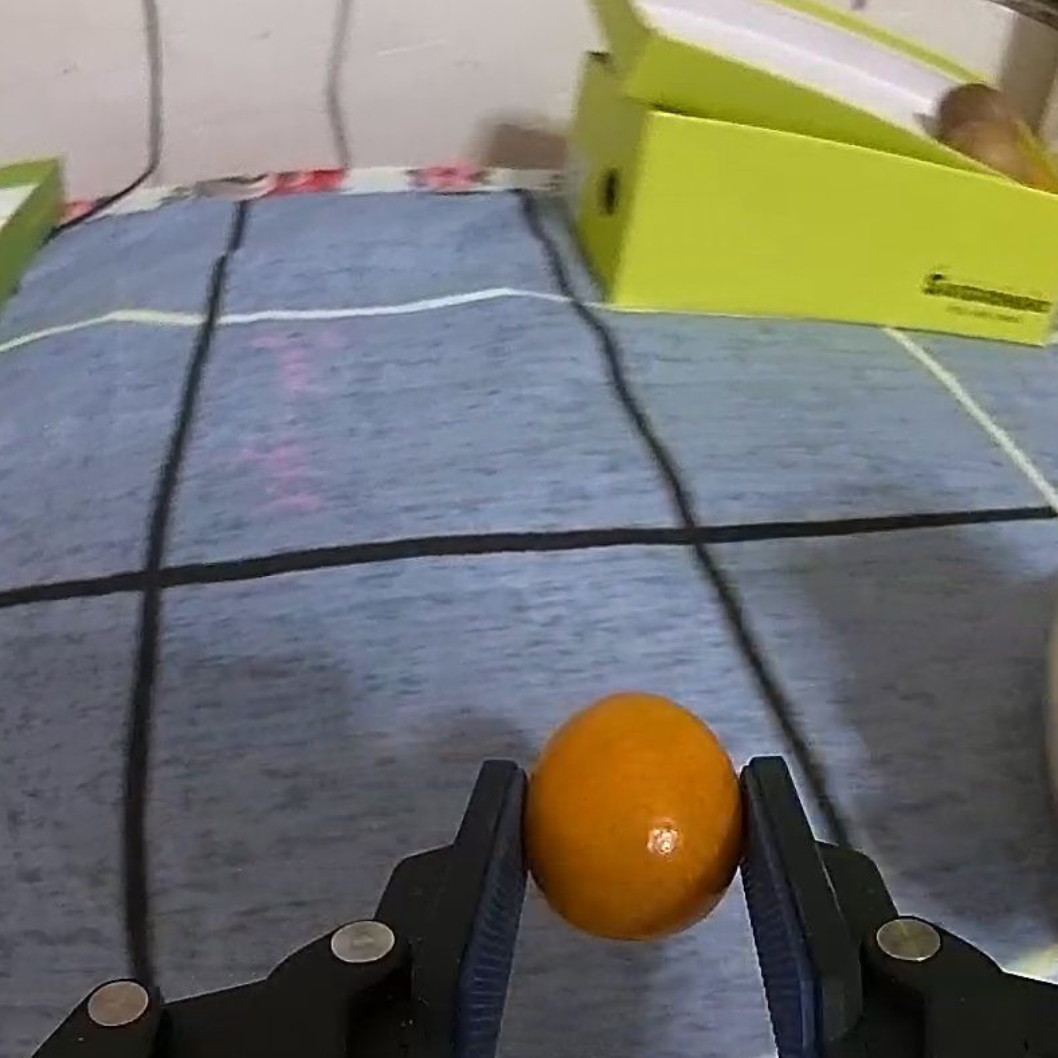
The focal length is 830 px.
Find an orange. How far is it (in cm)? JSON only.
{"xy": [635, 827], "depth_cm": 10.2}
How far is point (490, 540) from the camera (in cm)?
23.9
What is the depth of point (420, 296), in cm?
33.9
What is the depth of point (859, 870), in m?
0.090
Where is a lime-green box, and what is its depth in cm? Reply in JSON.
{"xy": [755, 155], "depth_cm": 32.2}
